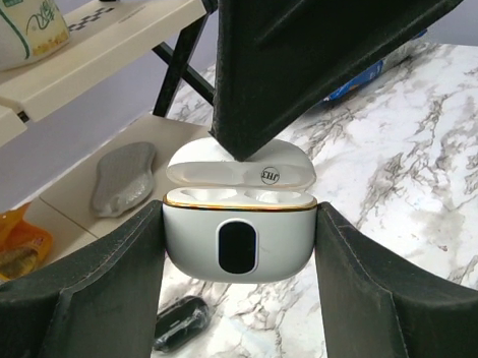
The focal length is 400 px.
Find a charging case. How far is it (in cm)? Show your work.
Location: (239, 219)
Edge pixels: (163, 208), (315, 213)
Span in pixels = sqrt((315 - 163)^2 + (213 - 208)^2) = 152 px
Actual span: about 5.1 cm
Distance from the camera = focal length * actual span / span in pixels = 400 * 5.1 / 152 = 13.4 cm
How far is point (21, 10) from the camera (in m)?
0.42
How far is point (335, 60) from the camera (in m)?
0.11
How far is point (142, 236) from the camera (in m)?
0.11
